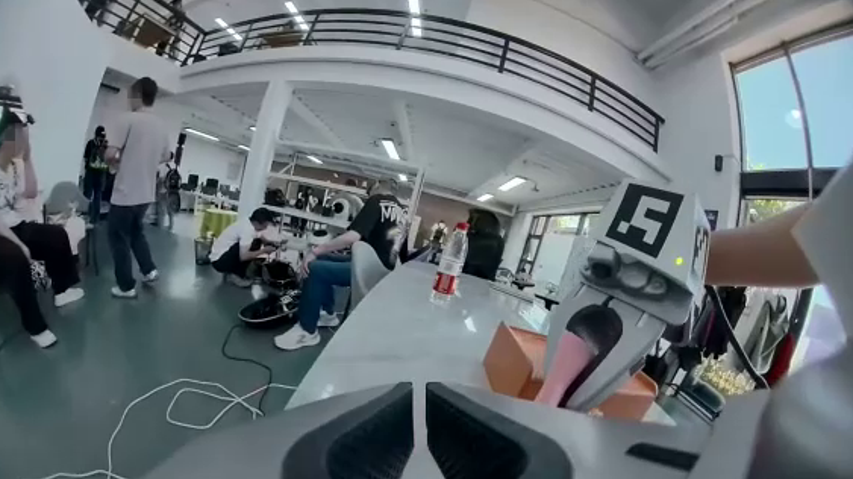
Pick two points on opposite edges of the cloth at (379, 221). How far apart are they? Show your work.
Actual size ≈ 33.8 cm
Edges: (364, 206), (401, 243)
Size in pixels = √((401 − 364)² + (243 − 206)²) = 52 px
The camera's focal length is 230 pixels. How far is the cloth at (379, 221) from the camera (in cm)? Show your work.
Distance = focal length × actual size ÷ size in pixels = 230 × 33.8 ÷ 52 = 149.5 cm
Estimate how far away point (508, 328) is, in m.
0.331
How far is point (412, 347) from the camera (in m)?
0.367
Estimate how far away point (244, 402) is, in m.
0.832
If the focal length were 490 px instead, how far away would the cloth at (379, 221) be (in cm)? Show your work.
Distance = focal length × actual size ÷ size in pixels = 490 × 33.8 ÷ 52 = 318.5 cm
